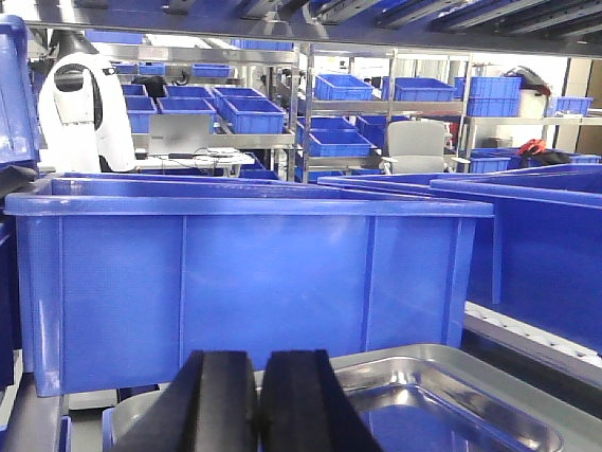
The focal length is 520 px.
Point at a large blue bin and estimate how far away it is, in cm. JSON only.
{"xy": [243, 286], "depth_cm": 50.2}
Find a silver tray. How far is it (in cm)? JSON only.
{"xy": [455, 428], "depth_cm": 43.7}
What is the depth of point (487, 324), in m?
0.590
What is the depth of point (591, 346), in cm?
56.6
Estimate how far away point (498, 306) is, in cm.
68.4
